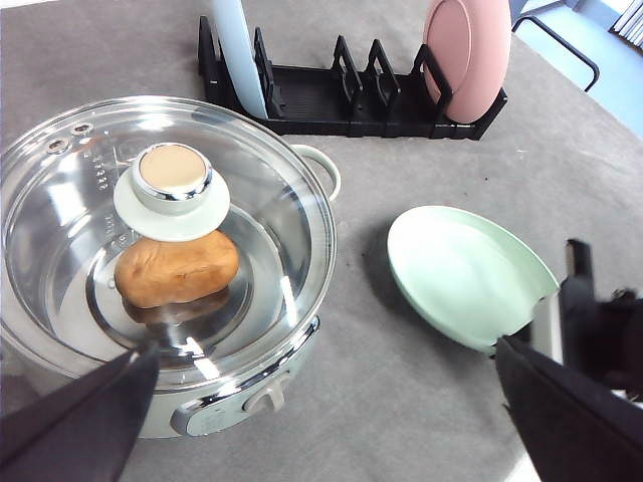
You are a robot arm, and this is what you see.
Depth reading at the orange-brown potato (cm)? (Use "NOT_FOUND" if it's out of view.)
Roughly 35.0 cm from the viewpoint.
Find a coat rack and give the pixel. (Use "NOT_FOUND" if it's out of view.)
NOT_FOUND
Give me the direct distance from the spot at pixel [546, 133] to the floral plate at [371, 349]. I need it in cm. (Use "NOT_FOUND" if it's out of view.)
NOT_FOUND
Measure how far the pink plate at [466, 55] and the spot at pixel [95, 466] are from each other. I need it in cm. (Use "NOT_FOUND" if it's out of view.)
I get 60.1 cm.
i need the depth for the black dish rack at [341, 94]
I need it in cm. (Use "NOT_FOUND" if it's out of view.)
The depth is 65.5 cm.
